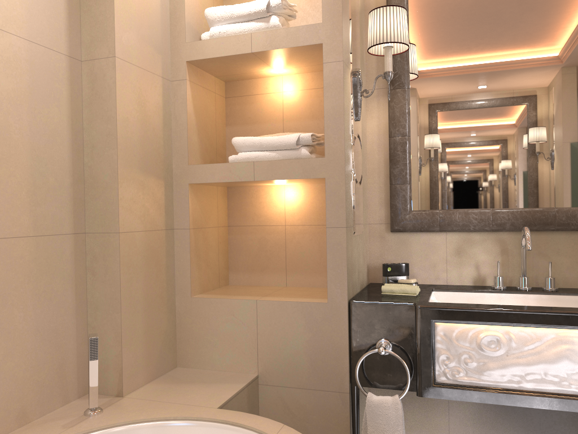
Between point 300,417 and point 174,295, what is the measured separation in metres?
0.73

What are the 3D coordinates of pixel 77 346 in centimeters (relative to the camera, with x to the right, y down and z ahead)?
(-77, 47, 182)

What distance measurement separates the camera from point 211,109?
236 cm

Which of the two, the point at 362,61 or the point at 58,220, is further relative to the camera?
the point at 362,61

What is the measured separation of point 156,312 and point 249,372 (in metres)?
0.46

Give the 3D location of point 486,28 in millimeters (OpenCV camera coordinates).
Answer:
(869, -827, 2200)

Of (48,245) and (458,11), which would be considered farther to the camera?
(458,11)

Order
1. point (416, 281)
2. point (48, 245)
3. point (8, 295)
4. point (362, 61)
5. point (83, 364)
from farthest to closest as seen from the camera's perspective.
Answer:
point (362, 61), point (416, 281), point (83, 364), point (48, 245), point (8, 295)

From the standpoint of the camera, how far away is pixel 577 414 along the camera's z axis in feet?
6.74

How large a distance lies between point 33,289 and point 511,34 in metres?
2.14

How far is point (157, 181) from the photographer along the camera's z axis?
6.76ft

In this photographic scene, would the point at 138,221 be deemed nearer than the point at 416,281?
Yes

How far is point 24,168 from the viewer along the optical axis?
1.61 m

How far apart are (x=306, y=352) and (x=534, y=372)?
2.67ft

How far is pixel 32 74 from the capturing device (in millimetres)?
1647

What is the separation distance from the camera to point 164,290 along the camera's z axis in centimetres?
209

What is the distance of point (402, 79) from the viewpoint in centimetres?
230

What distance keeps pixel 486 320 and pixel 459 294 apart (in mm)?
421

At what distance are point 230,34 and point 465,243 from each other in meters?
1.37

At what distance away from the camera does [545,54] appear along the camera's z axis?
2.13 metres

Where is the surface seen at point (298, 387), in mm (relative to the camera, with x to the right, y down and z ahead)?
(37, 682, 2000)

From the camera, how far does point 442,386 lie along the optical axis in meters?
1.78

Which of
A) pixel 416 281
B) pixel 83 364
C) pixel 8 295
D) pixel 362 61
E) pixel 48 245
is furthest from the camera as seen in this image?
pixel 362 61
